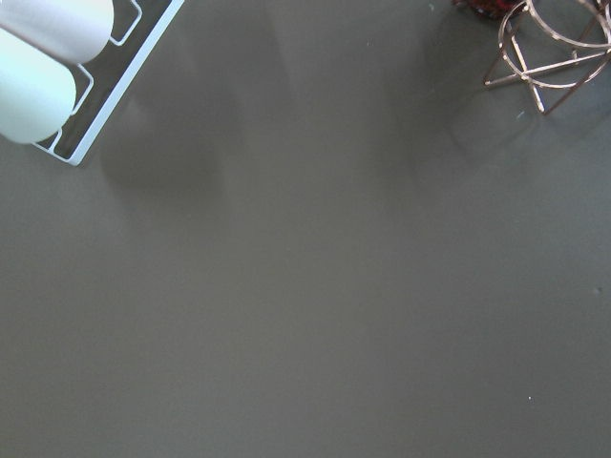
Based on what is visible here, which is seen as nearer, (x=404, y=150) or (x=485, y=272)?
(x=485, y=272)

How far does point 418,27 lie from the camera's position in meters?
0.409

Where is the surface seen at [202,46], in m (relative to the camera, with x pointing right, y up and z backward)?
(-0.099, 0.178, -0.427)

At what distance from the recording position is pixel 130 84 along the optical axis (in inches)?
16.84

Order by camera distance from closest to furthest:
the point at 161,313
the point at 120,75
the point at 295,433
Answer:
the point at 295,433 → the point at 161,313 → the point at 120,75

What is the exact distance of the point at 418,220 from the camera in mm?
380

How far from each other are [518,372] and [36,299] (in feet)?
1.363

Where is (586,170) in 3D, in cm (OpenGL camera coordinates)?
(23.6, 5.1, -37.2)

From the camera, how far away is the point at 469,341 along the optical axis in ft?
1.179

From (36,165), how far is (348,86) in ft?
0.992

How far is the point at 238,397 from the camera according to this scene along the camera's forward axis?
0.369m

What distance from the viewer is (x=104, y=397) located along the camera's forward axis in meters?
0.378

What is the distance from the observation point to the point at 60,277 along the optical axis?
398 millimetres

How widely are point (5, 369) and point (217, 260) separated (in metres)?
0.210

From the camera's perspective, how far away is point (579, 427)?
1.118ft

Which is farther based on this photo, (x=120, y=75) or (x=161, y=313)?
(x=120, y=75)

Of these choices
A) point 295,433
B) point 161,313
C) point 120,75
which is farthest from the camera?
point 120,75

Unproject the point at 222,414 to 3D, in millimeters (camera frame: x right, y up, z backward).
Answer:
(-69, -151, -367)

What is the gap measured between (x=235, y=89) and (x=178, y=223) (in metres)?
0.137

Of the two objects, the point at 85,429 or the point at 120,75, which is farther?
the point at 120,75

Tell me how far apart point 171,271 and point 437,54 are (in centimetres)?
30.8

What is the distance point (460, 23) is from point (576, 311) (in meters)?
0.270

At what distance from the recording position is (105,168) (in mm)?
415
